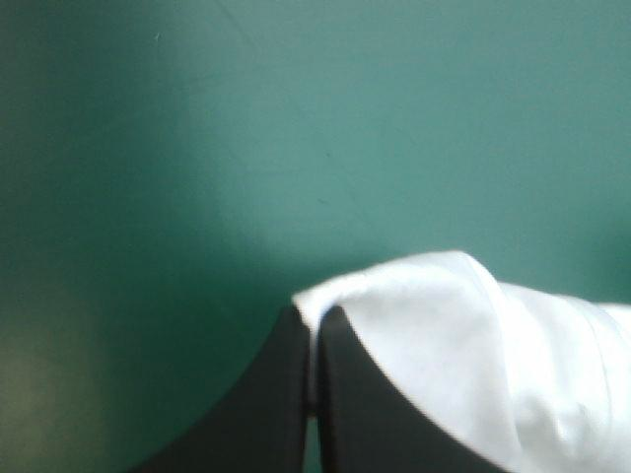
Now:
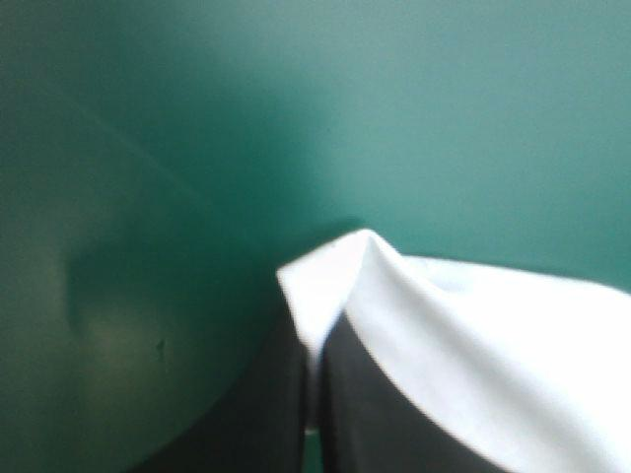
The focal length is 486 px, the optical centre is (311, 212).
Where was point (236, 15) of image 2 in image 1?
out of view
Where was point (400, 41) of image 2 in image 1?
out of view
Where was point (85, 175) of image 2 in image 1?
out of view
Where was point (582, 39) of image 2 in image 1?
out of view
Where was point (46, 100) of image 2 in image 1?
out of view
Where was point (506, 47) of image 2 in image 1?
out of view
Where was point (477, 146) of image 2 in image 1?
out of view
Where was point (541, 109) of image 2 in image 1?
out of view
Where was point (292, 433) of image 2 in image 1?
on the gripper
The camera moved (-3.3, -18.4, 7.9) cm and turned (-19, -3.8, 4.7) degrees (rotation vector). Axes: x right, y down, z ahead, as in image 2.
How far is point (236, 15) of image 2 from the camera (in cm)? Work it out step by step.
In image 1: out of view, so can't triangulate
Depth: about 11.0 cm
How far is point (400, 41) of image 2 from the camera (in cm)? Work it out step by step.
In image 1: out of view, so can't triangulate
Depth: about 11.4 cm
